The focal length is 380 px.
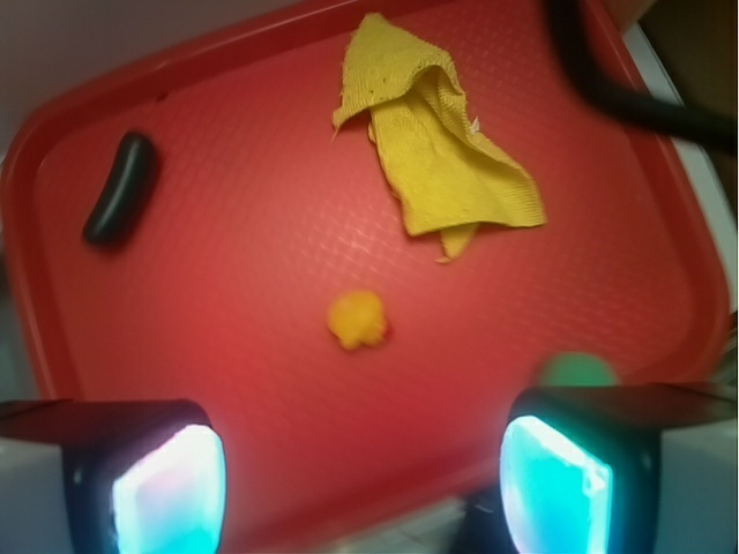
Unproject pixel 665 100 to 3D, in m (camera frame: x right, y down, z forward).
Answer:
(0.211, -0.122, 0.233)

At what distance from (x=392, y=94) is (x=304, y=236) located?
95mm

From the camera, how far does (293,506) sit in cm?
21.7

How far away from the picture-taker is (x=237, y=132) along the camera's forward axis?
0.234m

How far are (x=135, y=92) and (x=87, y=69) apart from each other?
4.0cm

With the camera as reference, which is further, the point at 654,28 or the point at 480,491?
the point at 654,28

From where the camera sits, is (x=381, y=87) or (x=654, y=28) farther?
(x=654, y=28)

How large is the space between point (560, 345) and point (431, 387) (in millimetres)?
81

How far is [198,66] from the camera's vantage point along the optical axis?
9.09 inches

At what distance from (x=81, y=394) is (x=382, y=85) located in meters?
0.256

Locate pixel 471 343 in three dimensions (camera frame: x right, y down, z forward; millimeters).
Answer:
(71, 36, 222)

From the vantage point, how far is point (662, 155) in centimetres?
22.1

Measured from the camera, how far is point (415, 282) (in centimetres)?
22.5

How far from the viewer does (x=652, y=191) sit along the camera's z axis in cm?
22.9

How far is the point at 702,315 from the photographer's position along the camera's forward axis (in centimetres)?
22.0

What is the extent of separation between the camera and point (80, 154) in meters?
0.235

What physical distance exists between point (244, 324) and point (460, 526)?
0.557ft

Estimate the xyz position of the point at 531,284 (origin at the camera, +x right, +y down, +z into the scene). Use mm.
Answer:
(108, 1, 224)

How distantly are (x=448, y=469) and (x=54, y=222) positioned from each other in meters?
0.285

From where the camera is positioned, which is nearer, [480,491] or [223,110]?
[480,491]

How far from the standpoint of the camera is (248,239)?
0.749 feet
